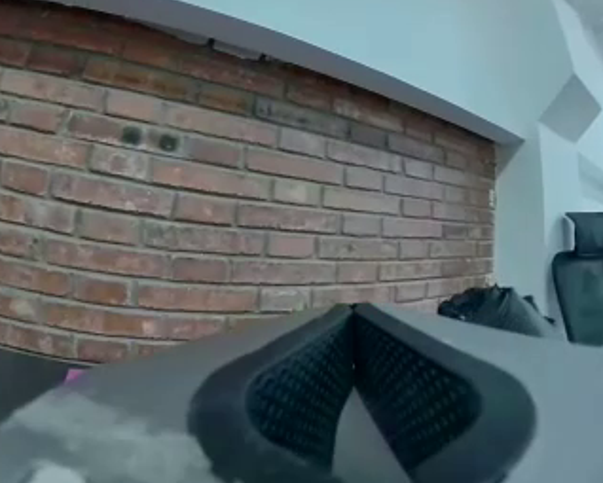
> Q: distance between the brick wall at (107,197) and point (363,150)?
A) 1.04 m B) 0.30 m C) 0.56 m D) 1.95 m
C) 0.56 m
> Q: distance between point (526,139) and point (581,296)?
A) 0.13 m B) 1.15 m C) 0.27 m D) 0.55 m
D) 0.55 m
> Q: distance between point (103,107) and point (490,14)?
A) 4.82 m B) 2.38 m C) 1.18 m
C) 1.18 m
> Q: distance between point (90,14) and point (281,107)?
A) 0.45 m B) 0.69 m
A) 0.45 m
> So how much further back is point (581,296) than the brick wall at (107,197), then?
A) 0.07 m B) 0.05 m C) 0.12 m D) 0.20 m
D) 0.20 m
